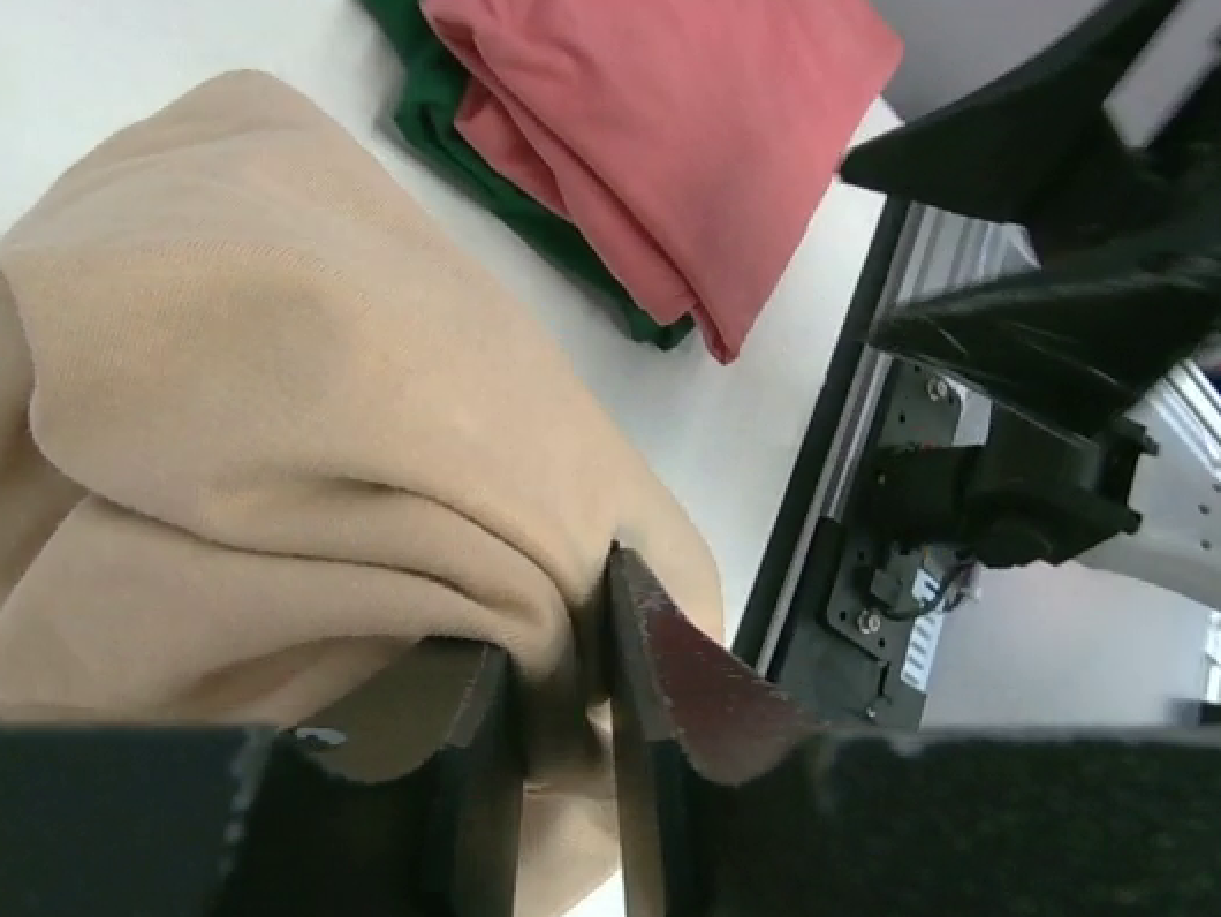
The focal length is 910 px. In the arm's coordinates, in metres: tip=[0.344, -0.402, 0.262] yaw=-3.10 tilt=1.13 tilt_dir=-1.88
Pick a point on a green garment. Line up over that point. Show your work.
Green garment: pixel (395, 1)
Where the gripper would land: (192, 580)
Error right in the image ≈ 0.069 m
Error up in the image ≈ 0.256 m
Image right, in the arm's axes = (cos(yaw), sin(yaw)) = (cos(-3.10), sin(-3.10)) = (-0.999, -0.042)
Image up, in the arm's axes = (-sin(yaw), cos(yaw)) = (0.042, -0.999)
Move = error right * image right + error up * image up = 0.069 * (-0.999, -0.042) + 0.256 * (0.042, -0.999) = (-0.058, -0.259) m
New position = tip + move = (0.344, -0.402) + (-0.058, -0.259) = (0.286, -0.661) m
Length of the move = sqrt((-0.058)^2 + (-0.259)^2) = 0.265 m
Lined up before moving (within 0.02 m)? 0.265 >= 0.02, so no
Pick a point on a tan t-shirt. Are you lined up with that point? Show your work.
Tan t-shirt: pixel (231, 427)
Where the gripper would land: (192, 580)
Error right in the image ≈ -0.058 m, after correcting for the viewing angle (in raw pixels, the point is right of the landing spot)
Error up in the image ≈ 0.016 m
Image right, in the arm's axes = (cos(yaw), sin(yaw)) = (cos(-3.10), sin(-3.10)) = (-0.999, -0.042)
Image up, in the arm's axes = (-sin(yaw), cos(yaw)) = (0.042, -0.999)
Move = error right * image right + error up * image up = -0.058 * (-0.999, -0.042) + 0.016 * (0.042, -0.999) = (0.059, -0.014) m
New position = tip + move = (0.344, -0.402) + (0.059, -0.014) = (0.403, -0.416) m
Length of the move = sqrt(0.059^2 + (-0.014)^2) = 0.061 m
Lined up (within 0.02 m)? 0.061 >= 0.02, so no
